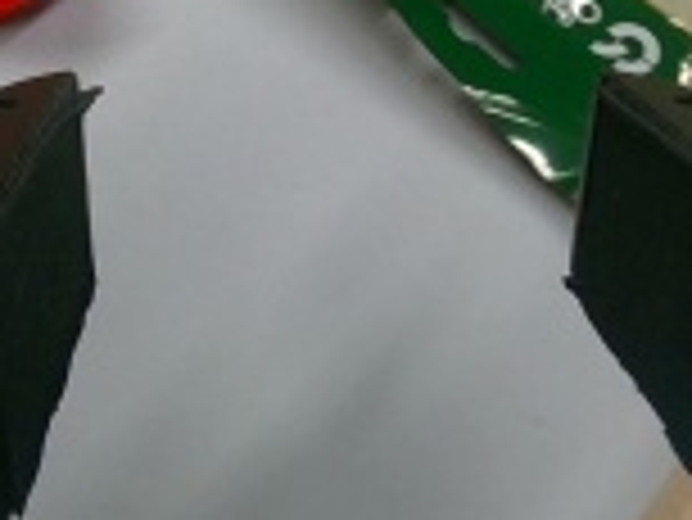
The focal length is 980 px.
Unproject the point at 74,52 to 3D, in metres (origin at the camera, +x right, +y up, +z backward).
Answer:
(-0.050, 0.039, -0.177)

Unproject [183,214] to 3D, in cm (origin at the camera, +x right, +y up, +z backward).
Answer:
(-2.8, 0.8, -16.9)

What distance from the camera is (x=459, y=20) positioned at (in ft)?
0.60

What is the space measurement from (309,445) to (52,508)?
4.1 cm

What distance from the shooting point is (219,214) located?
170 mm

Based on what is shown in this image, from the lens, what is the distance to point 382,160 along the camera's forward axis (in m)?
0.18

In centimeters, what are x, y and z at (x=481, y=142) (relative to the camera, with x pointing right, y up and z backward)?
(2.5, 2.2, -18.5)

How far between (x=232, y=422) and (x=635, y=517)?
6.7cm

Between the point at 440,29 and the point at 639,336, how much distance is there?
0.10m

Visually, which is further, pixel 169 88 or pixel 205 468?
pixel 169 88

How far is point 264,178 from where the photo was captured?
0.571 feet

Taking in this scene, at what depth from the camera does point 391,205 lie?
177 mm

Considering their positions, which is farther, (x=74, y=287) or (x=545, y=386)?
(x=545, y=386)

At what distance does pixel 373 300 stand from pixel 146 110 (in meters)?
0.05

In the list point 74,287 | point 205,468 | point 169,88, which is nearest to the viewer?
point 74,287

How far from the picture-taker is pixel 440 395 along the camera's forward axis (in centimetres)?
16.6

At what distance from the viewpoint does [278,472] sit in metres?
0.16

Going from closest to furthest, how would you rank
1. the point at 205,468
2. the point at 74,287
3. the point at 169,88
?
the point at 74,287, the point at 205,468, the point at 169,88

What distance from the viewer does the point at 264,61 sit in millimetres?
183

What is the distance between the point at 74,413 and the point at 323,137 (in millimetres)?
66

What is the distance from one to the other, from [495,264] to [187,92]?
0.06 m

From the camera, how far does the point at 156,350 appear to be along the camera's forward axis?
0.523 ft
